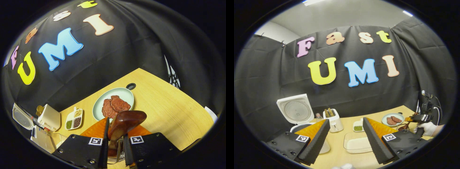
Q: So which is further, the table at (349,124) or the rice cooker at (296,111)?
A: It's the table.
Q: Please give distance of the table at (349,124) from the rice cooker at (296,111).
A: Best guess: 52.4 centimetres.
Q: Camera distance of point (295,69)?
A: The camera is 85.8 centimetres from point (295,69).
Q: In terms of depth, which comes first from the camera: point (363,133) or point (376,106)?
A: Point (363,133) is nearer the lens.
Q: What's the camera's distance to point (362,48)?
A: Approximately 86.7 centimetres.
Q: For this image, is point (377,81) less than 63 centimetres away from the camera?
A: no
Q: What is the depth value of point (341,53)?
A: 87.3 centimetres from the camera.
